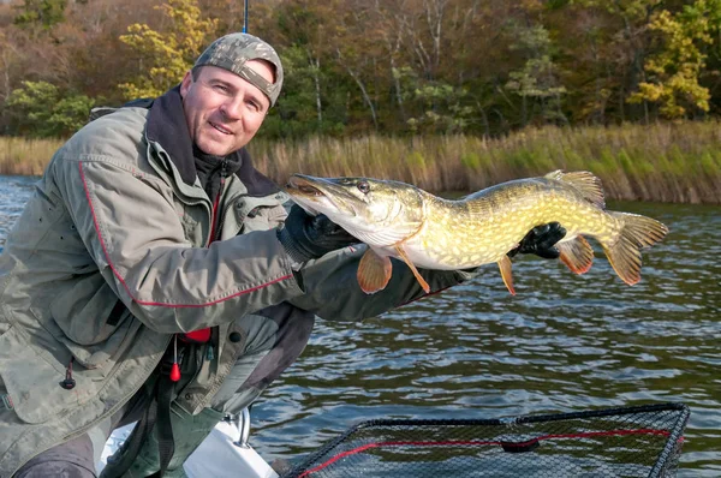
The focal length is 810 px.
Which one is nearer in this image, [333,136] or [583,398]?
[583,398]

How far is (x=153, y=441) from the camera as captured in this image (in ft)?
10.0

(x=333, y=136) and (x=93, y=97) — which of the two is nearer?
(x=333, y=136)

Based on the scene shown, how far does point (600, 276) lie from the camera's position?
9414 millimetres

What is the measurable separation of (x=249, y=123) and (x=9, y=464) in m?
1.40

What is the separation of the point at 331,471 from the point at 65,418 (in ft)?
4.01

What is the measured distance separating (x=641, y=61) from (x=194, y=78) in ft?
89.0

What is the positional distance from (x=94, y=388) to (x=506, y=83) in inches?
1196

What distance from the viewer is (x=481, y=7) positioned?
3475cm

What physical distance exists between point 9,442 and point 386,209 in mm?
1346

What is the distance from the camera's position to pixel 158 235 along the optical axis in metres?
2.40

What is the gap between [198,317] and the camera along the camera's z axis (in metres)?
2.35

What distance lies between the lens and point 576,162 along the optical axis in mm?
15742

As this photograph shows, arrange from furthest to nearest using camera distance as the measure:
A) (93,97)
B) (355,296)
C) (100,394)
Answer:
1. (93,97)
2. (355,296)
3. (100,394)

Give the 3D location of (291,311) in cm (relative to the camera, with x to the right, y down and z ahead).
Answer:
(-27, 28, 318)

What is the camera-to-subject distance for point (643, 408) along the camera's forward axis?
10.7 feet

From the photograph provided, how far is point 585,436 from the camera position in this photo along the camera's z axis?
372 cm

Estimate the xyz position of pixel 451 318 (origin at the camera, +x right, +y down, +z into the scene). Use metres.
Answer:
(0.86, 0.76, 7.73)

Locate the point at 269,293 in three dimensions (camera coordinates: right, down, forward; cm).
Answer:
(-26, 16, 236)

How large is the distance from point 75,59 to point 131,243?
4967 centimetres

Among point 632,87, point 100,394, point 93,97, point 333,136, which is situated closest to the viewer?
point 100,394

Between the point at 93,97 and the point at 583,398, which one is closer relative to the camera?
the point at 583,398

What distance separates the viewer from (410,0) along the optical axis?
34000 millimetres
